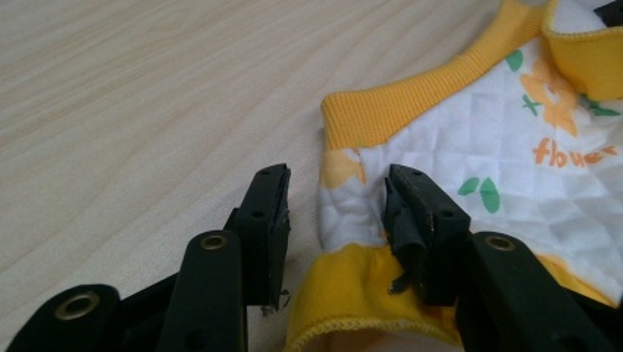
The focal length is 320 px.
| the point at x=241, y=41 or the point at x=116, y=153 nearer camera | the point at x=116, y=153 |
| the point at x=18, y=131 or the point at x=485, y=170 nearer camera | the point at x=485, y=170 |
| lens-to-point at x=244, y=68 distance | 0.14 m |
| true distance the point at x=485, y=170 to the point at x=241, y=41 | 0.11 m |
